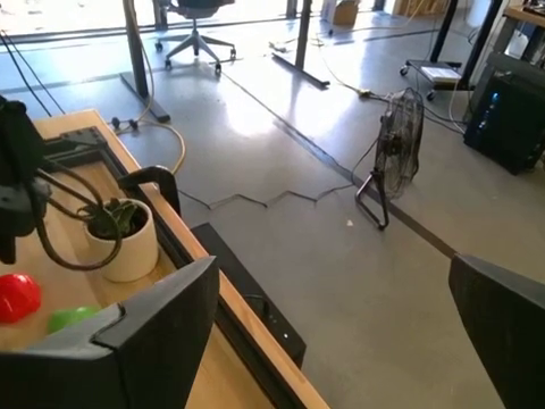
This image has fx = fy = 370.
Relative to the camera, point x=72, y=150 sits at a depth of 65 cm.
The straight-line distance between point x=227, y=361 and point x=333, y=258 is 130 cm.
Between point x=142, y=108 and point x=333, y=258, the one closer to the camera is point x=333, y=258.
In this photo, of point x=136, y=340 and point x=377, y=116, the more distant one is point x=377, y=116.
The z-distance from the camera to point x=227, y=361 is 40 cm.
